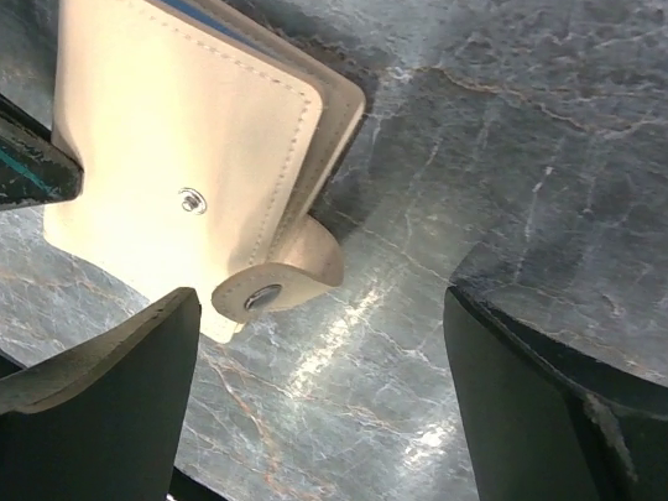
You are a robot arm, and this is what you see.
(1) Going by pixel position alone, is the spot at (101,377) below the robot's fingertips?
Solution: Yes.
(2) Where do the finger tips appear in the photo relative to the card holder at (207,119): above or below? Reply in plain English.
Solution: The finger tips appear below the card holder at (207,119) in the photo.
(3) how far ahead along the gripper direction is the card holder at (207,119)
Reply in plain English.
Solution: Looking down the gripper's axis, the fingertips are behind the card holder at (207,119) by 2.2 cm.
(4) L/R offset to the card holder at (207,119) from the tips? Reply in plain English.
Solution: The sideways correction needed to align the end effector with the card holder at (207,119) is 2.8 cm left.
